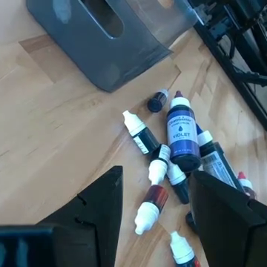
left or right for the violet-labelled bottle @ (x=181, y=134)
I'd say right.
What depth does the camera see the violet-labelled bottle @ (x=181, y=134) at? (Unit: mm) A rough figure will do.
I'd say 262mm.
